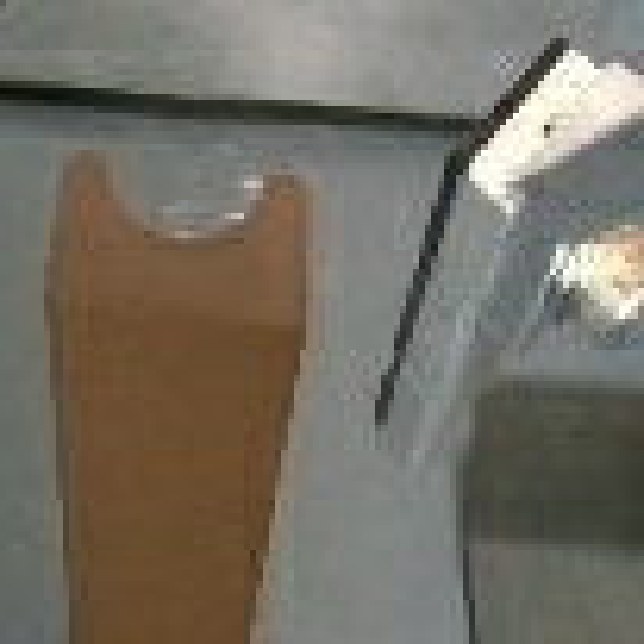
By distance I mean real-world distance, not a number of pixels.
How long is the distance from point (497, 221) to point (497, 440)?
8.95 inches

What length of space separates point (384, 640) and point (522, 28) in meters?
0.21

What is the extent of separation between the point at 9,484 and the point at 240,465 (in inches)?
5.82

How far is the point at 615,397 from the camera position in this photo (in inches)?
13.04

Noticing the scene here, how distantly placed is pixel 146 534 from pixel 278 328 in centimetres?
6.4

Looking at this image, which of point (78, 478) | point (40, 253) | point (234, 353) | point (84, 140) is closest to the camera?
point (234, 353)

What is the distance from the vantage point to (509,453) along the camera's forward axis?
1.079 ft

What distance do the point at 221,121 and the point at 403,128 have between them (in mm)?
77

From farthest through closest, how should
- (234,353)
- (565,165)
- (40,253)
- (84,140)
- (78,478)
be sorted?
(84,140), (40,253), (78,478), (234,353), (565,165)

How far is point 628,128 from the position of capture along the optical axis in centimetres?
10.0

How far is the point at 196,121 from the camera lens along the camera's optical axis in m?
0.41

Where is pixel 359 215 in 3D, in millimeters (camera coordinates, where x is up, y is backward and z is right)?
(32, -403, 13)

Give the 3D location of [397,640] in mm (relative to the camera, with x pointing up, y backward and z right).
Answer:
(-76, -318, 23)

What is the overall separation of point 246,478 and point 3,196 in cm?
21.6

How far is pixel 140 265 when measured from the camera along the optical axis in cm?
17.7

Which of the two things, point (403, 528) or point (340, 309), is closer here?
point (403, 528)

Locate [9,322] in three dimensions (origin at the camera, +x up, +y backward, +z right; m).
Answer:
(0.000, -0.351, -0.115)

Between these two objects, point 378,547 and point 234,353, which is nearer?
point 234,353

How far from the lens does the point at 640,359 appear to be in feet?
1.28

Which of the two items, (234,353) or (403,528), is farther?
(403,528)

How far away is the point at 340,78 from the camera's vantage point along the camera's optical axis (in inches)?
16.36

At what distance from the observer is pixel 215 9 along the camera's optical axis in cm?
40.6

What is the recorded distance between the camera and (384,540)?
33.5cm
